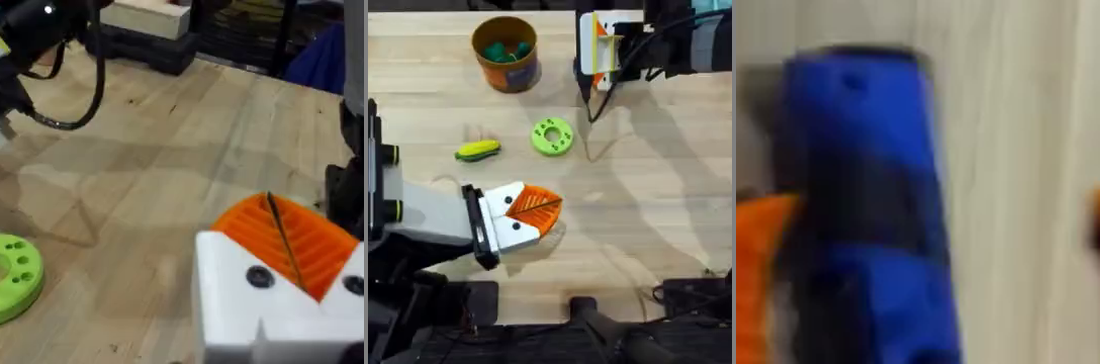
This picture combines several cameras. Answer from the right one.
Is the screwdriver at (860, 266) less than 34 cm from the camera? Yes
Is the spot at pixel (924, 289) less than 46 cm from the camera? Yes
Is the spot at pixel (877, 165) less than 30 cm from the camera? Yes
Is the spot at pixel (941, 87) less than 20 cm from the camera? No
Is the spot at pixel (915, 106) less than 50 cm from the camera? Yes
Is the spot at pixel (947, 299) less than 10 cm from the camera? No
